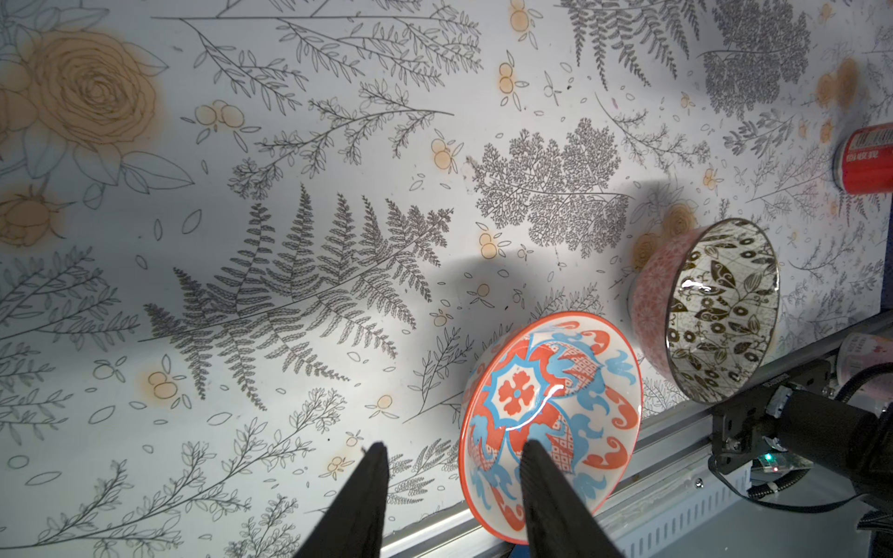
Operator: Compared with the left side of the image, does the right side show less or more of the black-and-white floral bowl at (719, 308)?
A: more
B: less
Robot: A
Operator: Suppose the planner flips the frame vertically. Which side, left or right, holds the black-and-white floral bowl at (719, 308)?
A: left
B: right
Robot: B
